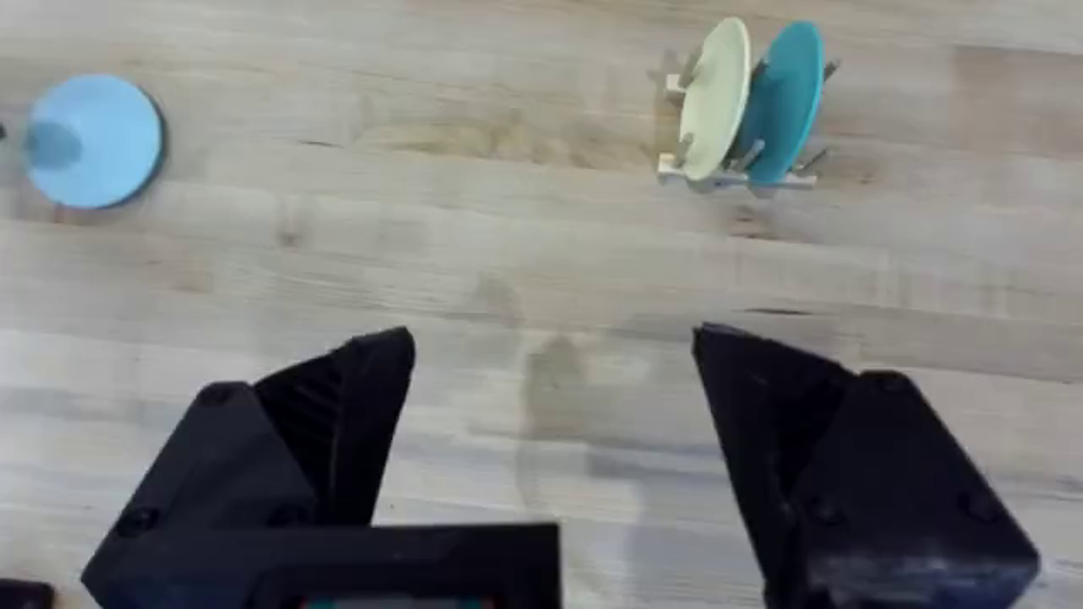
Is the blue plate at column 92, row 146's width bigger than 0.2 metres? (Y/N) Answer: N
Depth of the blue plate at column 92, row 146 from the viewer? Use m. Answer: About 0.520 metres.
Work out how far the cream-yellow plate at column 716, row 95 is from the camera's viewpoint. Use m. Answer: The camera is 0.445 metres from the cream-yellow plate at column 716, row 95.
